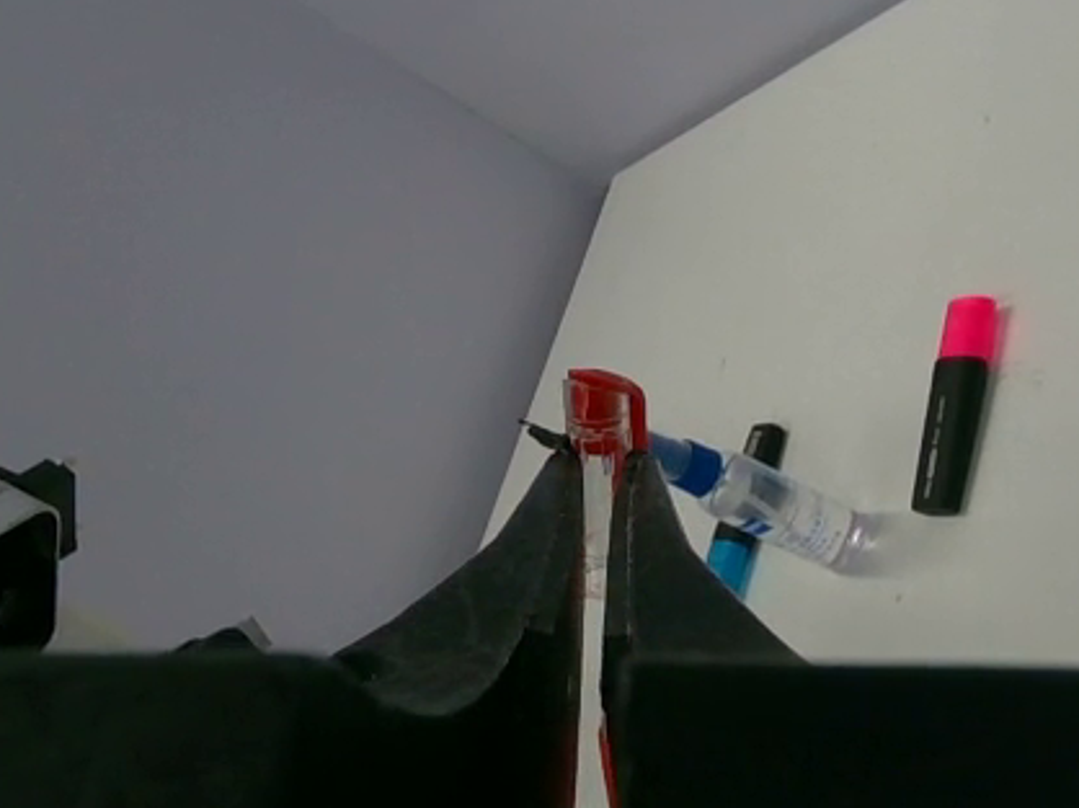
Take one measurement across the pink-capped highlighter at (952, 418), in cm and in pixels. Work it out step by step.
Real span ≈ 10.5 cm
Opposite edges: (932, 515), (978, 298)
Span in the image = √((978 - 932)² + (515 - 298)²) = 222 px
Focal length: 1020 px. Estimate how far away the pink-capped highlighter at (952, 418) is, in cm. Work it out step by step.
Distance = focal length · real span / span in the image = 1020 · 10.5 / 222 = 48.2 cm
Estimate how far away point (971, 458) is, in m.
0.451
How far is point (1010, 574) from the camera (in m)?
0.407
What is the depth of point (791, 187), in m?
0.705
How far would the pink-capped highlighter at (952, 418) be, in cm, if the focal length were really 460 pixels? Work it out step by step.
Distance = focal length · real span / span in the image = 460 · 10.5 / 222 = 21.8 cm
